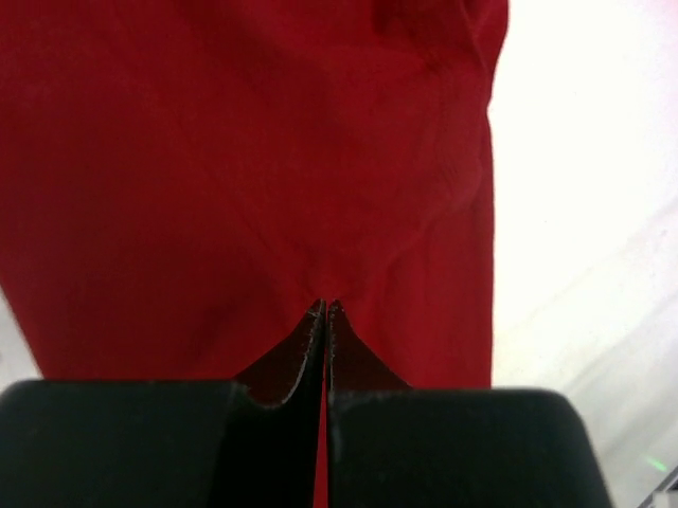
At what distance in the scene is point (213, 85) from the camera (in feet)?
0.541

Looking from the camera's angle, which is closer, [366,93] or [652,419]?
[366,93]

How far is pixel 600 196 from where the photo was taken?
0.285m

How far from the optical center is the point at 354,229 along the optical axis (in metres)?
0.200

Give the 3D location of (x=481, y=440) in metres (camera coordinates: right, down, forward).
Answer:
(0.010, 0.014, 0.031)

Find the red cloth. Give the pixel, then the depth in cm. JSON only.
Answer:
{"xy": [244, 159], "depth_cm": 17.6}

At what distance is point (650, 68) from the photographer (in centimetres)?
27.8

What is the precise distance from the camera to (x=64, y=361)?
16.2cm

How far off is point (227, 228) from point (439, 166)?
0.108 metres

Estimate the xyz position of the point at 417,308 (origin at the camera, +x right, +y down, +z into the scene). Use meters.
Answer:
(0.040, 0.028, 0.229)

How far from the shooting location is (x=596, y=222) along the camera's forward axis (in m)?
0.290

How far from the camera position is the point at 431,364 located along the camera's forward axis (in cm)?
24.1

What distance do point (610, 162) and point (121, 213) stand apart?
301 mm

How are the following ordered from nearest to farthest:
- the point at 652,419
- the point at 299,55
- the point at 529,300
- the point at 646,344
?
the point at 299,55, the point at 529,300, the point at 646,344, the point at 652,419

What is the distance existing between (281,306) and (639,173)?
28.0 cm

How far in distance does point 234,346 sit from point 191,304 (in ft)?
0.095

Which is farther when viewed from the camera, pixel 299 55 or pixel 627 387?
pixel 627 387

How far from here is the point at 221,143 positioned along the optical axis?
171mm
